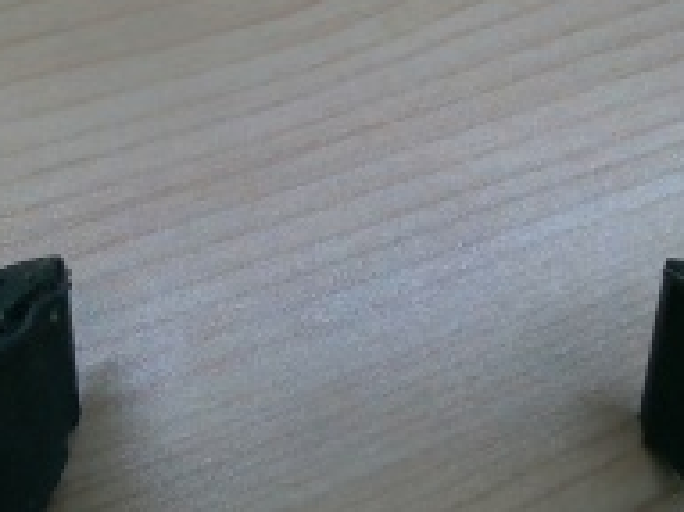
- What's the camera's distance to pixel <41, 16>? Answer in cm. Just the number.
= 13.6
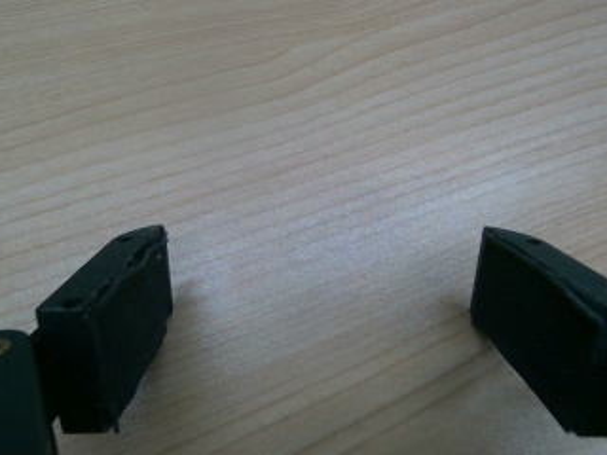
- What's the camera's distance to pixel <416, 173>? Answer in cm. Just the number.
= 12.6
